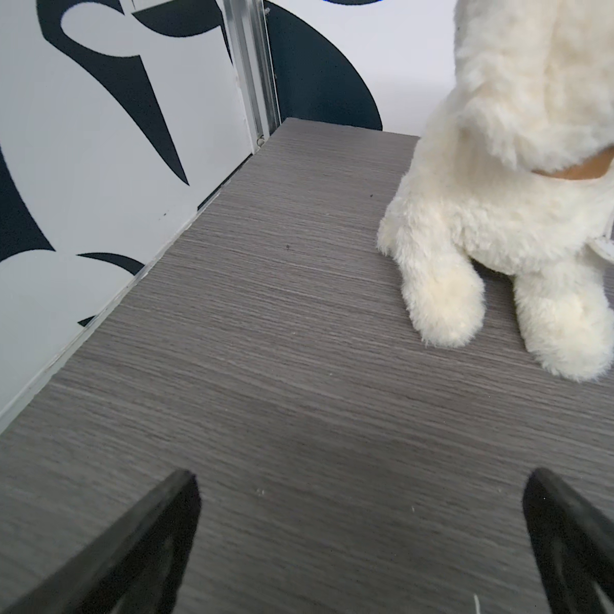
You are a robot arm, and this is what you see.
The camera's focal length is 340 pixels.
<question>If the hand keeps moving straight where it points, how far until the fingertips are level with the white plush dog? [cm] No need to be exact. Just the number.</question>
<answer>5</answer>
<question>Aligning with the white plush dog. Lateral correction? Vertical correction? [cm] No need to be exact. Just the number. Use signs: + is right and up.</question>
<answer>(6, 10)</answer>
